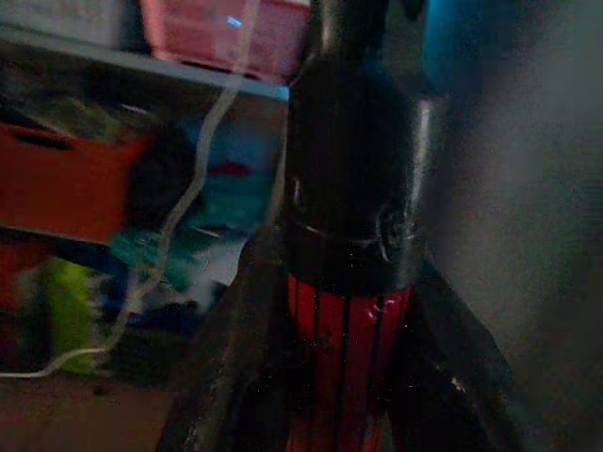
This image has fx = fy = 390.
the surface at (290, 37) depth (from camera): 61 cm
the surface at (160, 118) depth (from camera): 85 cm
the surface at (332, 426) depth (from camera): 7 cm
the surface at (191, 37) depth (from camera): 61 cm
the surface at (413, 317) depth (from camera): 6 cm
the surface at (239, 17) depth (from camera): 59 cm
